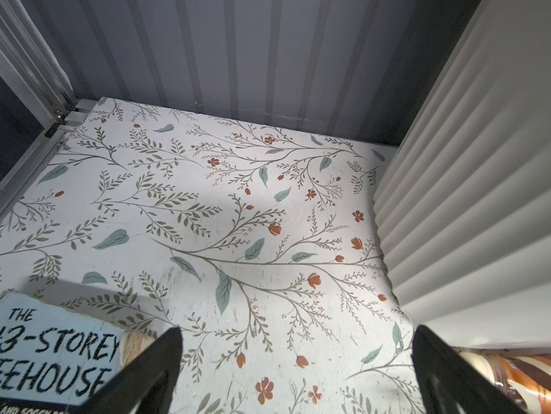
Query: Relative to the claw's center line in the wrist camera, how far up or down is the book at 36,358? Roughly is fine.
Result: down: 82 millimeters
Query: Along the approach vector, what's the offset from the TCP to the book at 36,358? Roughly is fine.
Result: around 47 millimeters
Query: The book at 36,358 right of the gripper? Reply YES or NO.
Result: NO
